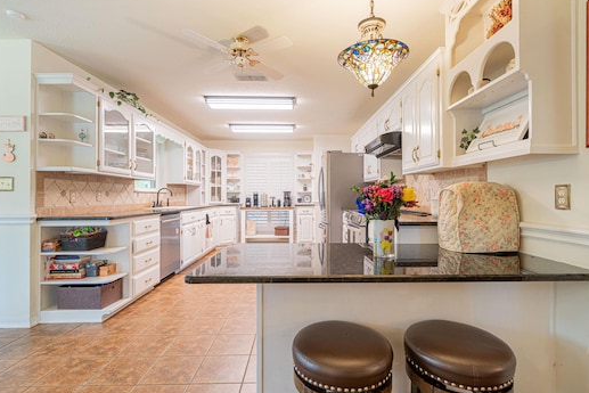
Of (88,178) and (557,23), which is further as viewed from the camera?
(88,178)

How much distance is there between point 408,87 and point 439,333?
7.40 ft

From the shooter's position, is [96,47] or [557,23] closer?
[557,23]

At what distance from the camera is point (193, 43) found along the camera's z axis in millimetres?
2429

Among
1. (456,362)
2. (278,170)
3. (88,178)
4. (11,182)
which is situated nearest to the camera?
(456,362)

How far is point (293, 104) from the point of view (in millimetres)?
3883

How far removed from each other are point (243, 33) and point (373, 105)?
7.80ft

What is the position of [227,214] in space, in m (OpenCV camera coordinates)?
(-1.42, 0.38, 6.15)

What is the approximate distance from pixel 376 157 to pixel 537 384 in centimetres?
261

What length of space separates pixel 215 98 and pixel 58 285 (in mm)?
2616

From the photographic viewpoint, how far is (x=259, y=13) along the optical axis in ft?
6.62

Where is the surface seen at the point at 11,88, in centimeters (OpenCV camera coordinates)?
(-248, -96, 260)

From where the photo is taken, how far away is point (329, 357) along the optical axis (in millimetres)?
1050

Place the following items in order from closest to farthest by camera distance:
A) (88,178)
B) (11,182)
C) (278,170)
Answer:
(11,182) < (88,178) < (278,170)

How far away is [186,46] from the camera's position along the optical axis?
8.16ft

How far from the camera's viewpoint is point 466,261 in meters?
1.32

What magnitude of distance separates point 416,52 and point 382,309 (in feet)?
7.67

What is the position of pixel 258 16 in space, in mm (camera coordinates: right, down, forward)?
(-260, -1342, 2058)

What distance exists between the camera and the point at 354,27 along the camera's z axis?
2.15 meters

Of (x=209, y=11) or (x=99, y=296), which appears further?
(x=99, y=296)

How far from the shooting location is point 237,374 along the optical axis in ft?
6.18

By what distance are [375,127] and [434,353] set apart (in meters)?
3.27

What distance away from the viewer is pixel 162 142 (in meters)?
4.92
